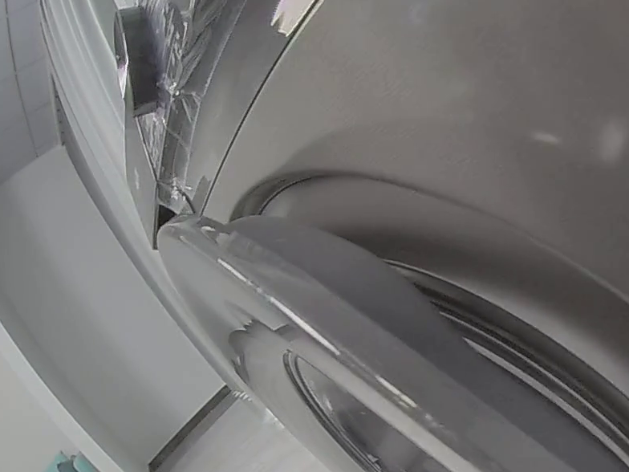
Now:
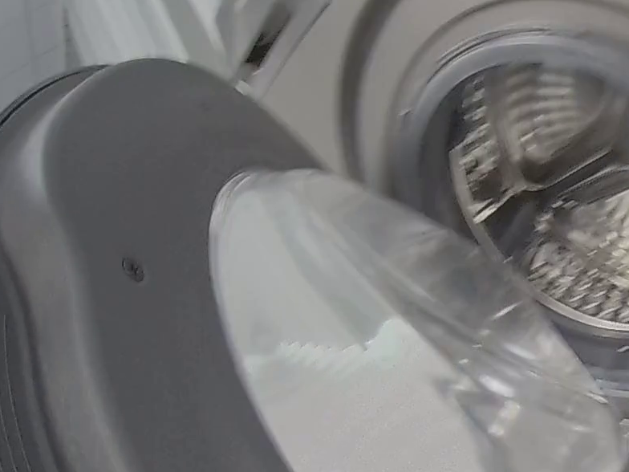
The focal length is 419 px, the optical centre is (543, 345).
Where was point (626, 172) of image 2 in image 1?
hidden
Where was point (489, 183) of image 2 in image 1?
hidden
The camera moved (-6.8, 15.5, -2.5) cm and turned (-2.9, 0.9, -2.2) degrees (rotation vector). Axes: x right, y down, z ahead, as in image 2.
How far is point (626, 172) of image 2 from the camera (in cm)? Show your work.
Same point in image 1: hidden, so can't triangulate
Estimated depth ~ 55.4 cm
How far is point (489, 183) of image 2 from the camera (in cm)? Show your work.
Same point in image 1: hidden, so can't triangulate
Estimated depth ~ 63.1 cm
